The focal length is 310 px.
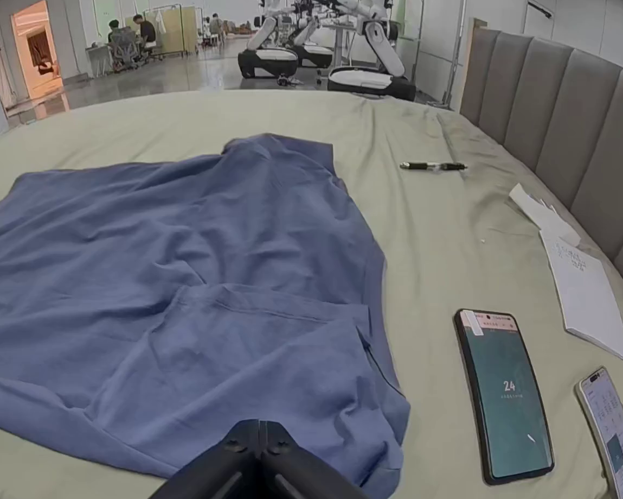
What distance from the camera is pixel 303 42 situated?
4.304 metres

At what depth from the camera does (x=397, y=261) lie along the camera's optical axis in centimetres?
34.1

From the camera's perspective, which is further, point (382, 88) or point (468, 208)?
point (382, 88)

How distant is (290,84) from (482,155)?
3.085 metres

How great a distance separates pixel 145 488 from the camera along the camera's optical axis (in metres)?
0.139

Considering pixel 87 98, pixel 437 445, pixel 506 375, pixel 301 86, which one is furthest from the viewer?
pixel 87 98

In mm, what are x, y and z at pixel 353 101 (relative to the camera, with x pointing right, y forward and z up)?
(146, 931, 474)

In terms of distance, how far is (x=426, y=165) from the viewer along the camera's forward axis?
546mm

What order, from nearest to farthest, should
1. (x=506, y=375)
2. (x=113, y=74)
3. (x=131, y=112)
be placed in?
(x=506, y=375) → (x=131, y=112) → (x=113, y=74)

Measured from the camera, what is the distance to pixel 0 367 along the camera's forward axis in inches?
6.55

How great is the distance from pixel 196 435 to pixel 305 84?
12.195 ft

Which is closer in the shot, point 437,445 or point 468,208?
point 437,445

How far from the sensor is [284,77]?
128.45 inches

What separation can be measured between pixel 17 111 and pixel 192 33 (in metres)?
4.349

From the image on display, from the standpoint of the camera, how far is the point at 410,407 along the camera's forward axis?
0.205 metres

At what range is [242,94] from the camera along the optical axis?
0.913 meters

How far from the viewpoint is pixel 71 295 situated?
24.4 cm

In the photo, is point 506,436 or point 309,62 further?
point 309,62

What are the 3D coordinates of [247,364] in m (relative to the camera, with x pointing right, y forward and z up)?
(-0.047, 0.219, -0.087)

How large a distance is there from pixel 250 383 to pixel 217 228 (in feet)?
0.621

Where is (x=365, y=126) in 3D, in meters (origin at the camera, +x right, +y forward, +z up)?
(0.134, 0.708, 0.294)

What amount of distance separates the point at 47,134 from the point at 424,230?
1.060m

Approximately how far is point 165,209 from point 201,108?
21.34 inches
